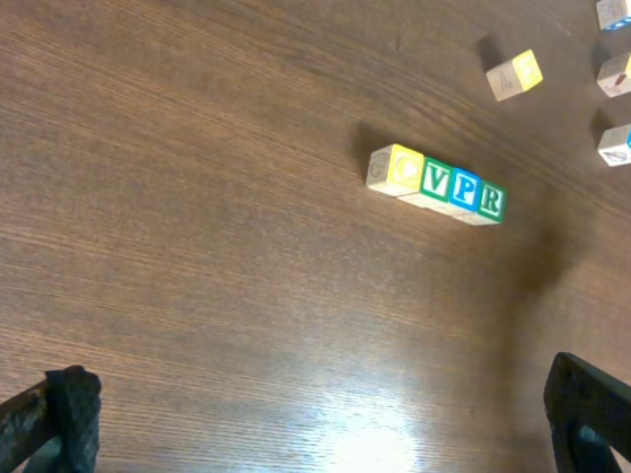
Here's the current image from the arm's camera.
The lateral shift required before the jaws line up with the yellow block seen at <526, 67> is 0.197 m to the right.
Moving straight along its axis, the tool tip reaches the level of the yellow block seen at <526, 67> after 0.343 m.
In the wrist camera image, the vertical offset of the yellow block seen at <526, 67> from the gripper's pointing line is 0.041 m up.
